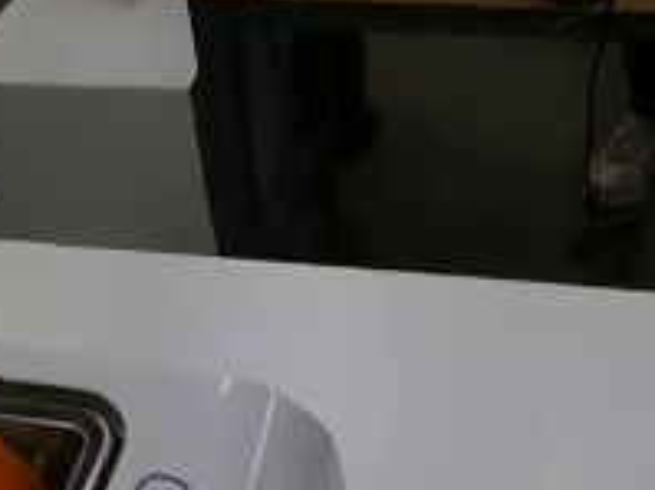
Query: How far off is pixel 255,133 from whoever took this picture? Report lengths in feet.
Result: about 4.8 feet
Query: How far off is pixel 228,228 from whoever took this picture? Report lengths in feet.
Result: about 4.9 feet
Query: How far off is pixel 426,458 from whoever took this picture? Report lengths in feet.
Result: about 1.7 feet
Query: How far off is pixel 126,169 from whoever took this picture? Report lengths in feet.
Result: about 4.8 feet
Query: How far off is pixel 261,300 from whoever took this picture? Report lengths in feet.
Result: about 2.0 feet
